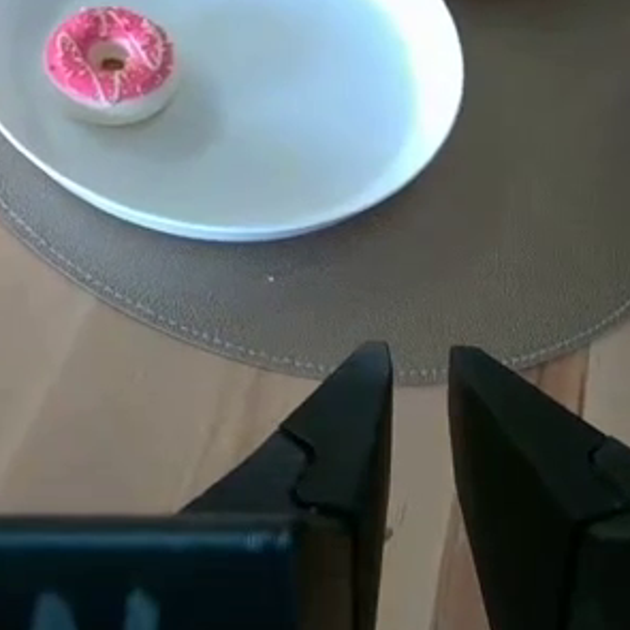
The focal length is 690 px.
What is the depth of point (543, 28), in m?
0.370
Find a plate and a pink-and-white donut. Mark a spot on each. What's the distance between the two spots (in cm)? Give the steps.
Plate: at (295, 5), depth ≈ 32.5 cm
Pink-and-white donut: at (112, 50), depth ≈ 26.7 cm
Difference across the image ≈ 7.6 cm
Depth difference = 32.5 - 26.7 = 5.8 cm
Total distance = sqrt(difference across the image^2 + depth difference^2) = sqrt(7.6^2 + 5.8^2) = 9.6 cm
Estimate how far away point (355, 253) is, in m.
0.274
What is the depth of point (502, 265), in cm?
28.9
